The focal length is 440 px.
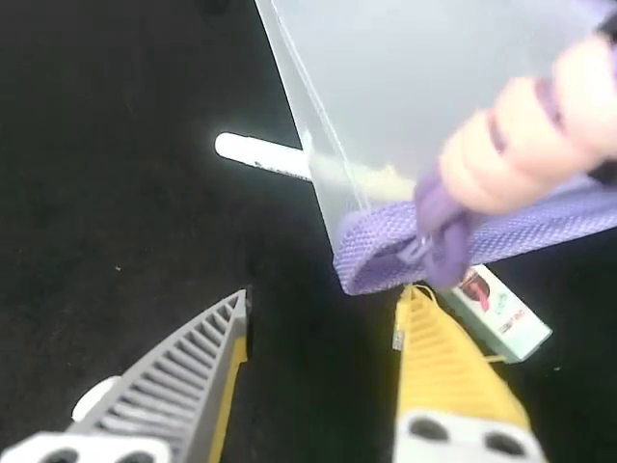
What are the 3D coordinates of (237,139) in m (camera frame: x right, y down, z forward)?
(-0.028, -0.041, 0.207)

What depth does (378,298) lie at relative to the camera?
0.177 meters

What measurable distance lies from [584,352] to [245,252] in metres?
0.136

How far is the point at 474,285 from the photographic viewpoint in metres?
0.153

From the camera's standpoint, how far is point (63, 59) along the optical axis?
24.6 cm

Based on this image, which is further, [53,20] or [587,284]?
[53,20]

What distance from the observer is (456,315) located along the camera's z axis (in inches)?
6.46

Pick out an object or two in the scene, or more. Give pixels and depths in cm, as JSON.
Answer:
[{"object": "eraser", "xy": [496, 313], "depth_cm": 14.9}]

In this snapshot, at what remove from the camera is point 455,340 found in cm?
9.6

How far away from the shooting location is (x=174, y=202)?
205 millimetres

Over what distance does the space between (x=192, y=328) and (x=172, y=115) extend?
14.6cm

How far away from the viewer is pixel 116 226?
0.668 ft

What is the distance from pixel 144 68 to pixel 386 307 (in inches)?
6.97

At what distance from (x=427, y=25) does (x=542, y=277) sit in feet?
0.448

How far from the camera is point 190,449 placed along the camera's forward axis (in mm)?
74

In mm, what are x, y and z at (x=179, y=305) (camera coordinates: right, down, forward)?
(-50, 34, 186)

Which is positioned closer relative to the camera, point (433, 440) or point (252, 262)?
point (433, 440)

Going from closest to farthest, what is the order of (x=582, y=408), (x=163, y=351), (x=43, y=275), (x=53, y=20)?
(x=163, y=351) < (x=582, y=408) < (x=43, y=275) < (x=53, y=20)
